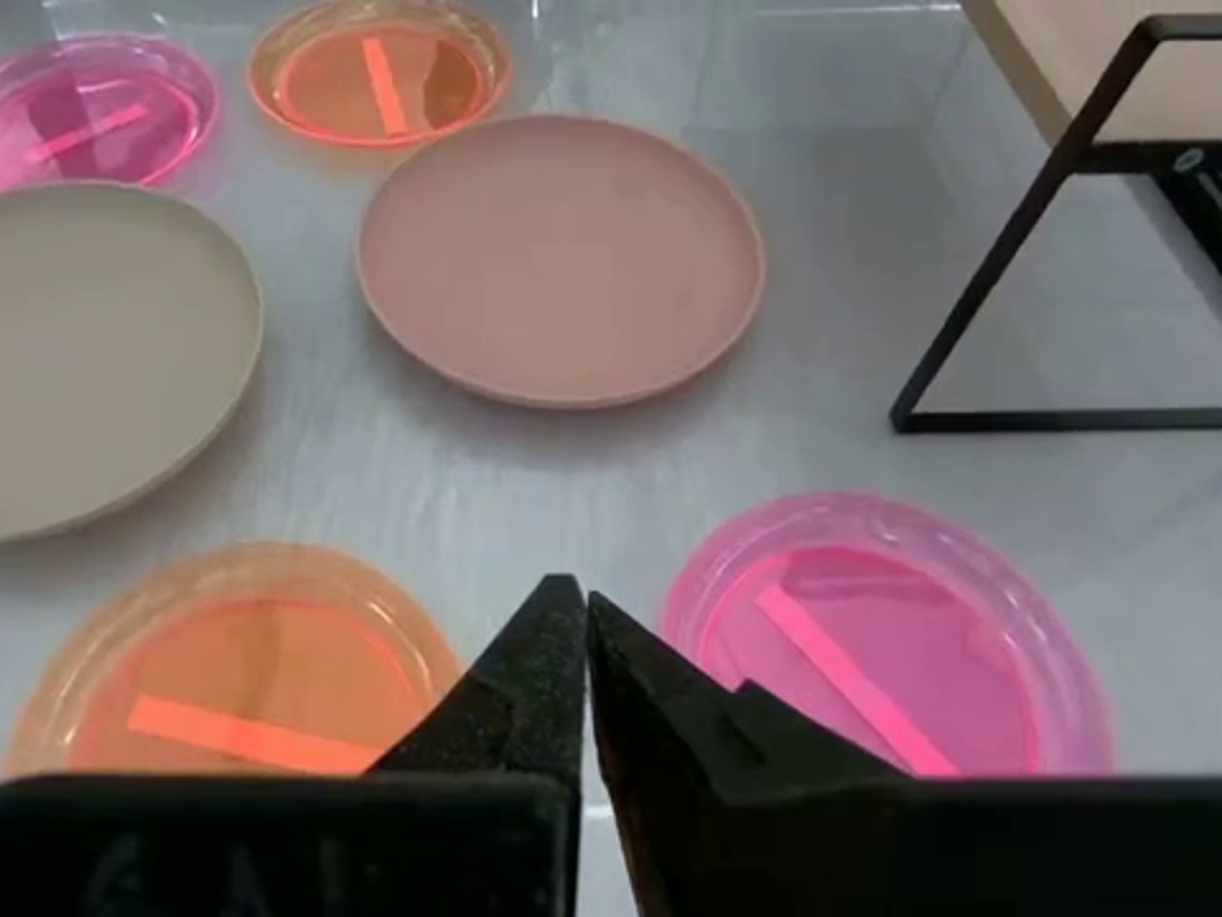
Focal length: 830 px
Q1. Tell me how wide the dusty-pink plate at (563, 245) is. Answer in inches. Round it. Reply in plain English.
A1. Maybe 7 inches.

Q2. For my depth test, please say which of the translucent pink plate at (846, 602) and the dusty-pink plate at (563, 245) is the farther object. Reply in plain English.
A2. It's the dusty-pink plate.

